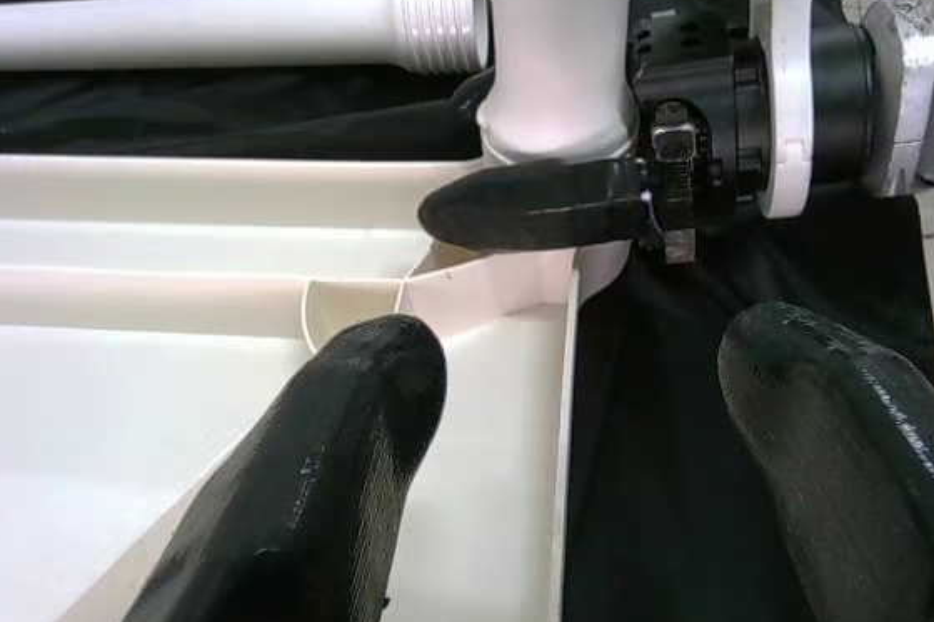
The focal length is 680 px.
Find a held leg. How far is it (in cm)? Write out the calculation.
Pixel: (561, 12)
Opposite edges: (494, 29), (627, 29)
Size in the image = 627 - 494 = 133 px
Physical size: about 3.8 cm
Depth = focal length * physical size / size in the image = 680 * 3.8 / 133 = 19.4 cm
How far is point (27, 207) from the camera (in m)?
0.269
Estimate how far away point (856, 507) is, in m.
0.068
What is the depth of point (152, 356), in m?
0.229
